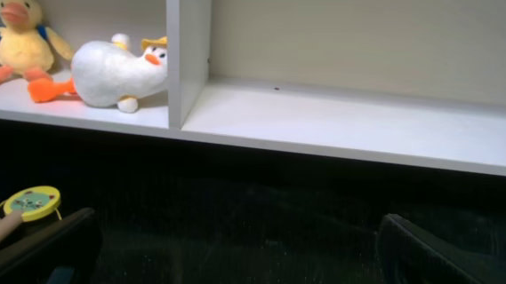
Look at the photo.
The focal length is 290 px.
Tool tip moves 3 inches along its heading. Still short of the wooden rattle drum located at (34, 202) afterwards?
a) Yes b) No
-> a) Yes
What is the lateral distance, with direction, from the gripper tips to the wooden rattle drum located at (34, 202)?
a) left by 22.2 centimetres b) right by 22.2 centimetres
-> a) left by 22.2 centimetres
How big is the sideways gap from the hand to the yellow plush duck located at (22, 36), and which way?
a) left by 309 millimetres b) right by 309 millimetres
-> a) left by 309 millimetres
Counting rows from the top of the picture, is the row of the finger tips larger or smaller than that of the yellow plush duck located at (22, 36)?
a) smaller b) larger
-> b) larger
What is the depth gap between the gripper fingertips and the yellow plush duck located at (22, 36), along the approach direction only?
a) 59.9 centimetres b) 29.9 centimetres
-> b) 29.9 centimetres
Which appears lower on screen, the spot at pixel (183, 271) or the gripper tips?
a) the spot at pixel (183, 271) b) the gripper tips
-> a) the spot at pixel (183, 271)
